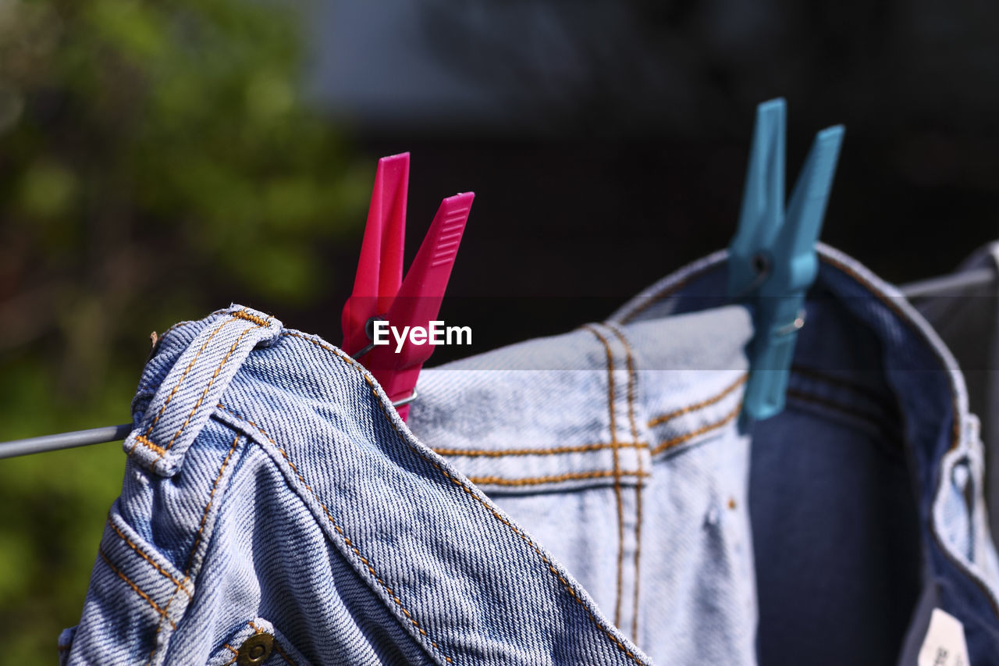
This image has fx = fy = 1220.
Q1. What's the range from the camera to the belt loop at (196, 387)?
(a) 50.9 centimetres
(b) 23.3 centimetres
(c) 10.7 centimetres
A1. (b) 23.3 centimetres

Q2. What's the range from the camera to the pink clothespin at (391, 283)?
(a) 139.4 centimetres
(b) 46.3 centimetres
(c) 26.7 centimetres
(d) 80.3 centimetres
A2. (c) 26.7 centimetres

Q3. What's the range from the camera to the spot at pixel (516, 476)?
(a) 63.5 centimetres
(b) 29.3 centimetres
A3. (b) 29.3 centimetres

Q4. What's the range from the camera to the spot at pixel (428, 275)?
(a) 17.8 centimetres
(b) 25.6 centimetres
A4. (b) 25.6 centimetres

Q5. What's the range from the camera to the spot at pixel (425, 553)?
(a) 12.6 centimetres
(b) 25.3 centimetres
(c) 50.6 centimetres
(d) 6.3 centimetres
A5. (b) 25.3 centimetres

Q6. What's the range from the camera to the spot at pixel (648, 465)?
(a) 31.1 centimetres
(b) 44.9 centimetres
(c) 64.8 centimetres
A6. (a) 31.1 centimetres

